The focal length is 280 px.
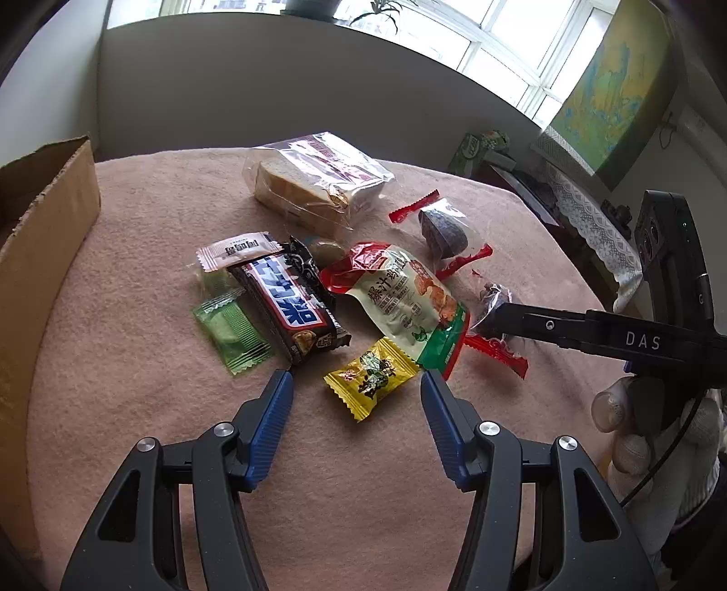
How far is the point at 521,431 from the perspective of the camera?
14.8 cm

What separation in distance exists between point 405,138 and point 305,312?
82.5 centimetres

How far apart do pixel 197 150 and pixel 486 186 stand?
0.436 metres

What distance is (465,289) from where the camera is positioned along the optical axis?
0.725 ft

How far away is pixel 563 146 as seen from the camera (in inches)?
37.95

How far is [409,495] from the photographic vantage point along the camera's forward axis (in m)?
0.107

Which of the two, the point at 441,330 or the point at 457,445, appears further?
the point at 441,330

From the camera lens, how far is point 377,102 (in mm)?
637

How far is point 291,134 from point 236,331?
68.1cm

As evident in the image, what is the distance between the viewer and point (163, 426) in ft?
0.291

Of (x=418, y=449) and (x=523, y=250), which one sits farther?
(x=523, y=250)

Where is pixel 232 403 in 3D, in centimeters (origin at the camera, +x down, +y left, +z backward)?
(4.8, 5.8, -10.9)

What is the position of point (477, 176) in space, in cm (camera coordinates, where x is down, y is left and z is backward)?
(-40.2, -38.5, -83.1)

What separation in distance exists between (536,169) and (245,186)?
1.338m

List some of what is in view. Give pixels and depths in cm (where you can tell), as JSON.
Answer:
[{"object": "green packet", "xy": [232, 332], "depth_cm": 12.8}, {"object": "bread bag", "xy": [318, 182], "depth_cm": 17.6}, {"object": "red-green pouch", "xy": [405, 300], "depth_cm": 17.1}, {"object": "dark chocolate bar", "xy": [289, 305], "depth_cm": 13.2}, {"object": "cardboard box", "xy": [41, 228]}, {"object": "yellow candy", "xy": [371, 380], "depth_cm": 12.9}]

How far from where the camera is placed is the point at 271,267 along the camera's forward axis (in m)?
0.145

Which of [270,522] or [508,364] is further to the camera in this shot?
[508,364]

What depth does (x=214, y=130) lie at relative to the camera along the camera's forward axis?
53.0 centimetres
